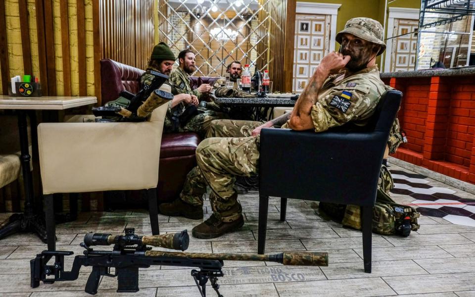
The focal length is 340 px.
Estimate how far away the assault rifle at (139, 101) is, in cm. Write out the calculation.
Edge pixels: (96, 121), (167, 75)
Actual span ≈ 36.1 cm
Span in pixels = √((167 − 96)² + (121 − 75)²) = 85 px
Distance = focal length × actual span / span in pixels = 340 × 36.1 / 85 = 144.4 cm
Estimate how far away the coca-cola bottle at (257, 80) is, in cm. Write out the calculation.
Edge pixels: (257, 67), (253, 90)
Actual span ≈ 21.0 cm
Span in pixels = √((257 − 253)² + (90 − 67)²) = 23 px
Distance = focal length × actual span / span in pixels = 340 × 21.0 / 23 = 310.4 cm
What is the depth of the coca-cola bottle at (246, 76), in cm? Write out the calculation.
Edge pixels: (246, 64), (245, 91)
Actual span ≈ 20.8 cm
Span in pixels = √((246 − 245)² + (91 − 64)²) = 27 px
Distance = focal length × actual span / span in pixels = 340 × 20.8 / 27 = 261.9 cm
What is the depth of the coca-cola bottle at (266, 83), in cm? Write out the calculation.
Edge pixels: (267, 69), (266, 94)
Actual span ≈ 18.8 cm
Span in pixels = √((267 − 266)² + (94 − 69)²) = 25 px
Distance = focal length × actual span / span in pixels = 340 × 18.8 / 25 = 255.7 cm
